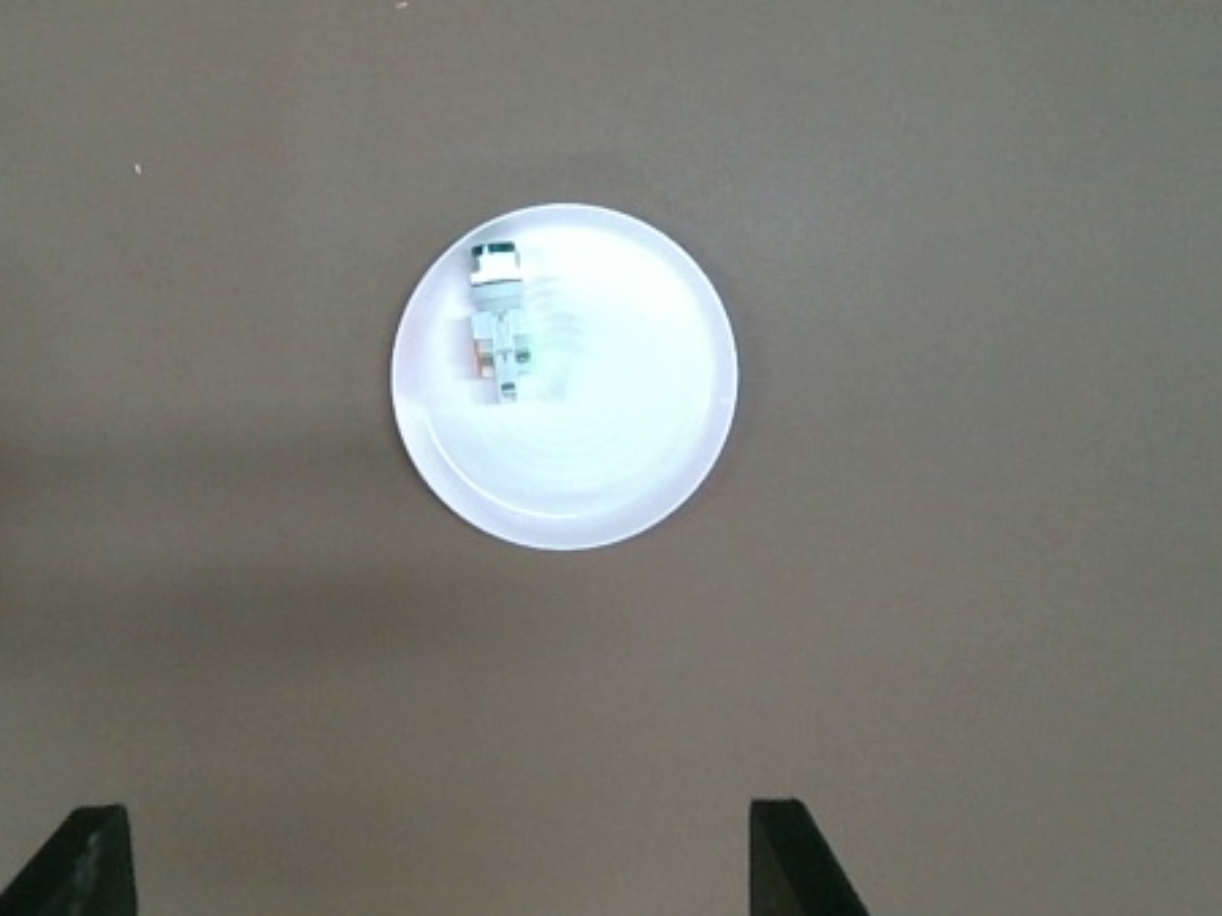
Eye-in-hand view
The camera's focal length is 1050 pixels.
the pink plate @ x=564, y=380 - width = 187 millimeters
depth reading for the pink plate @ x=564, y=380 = 577 millimeters
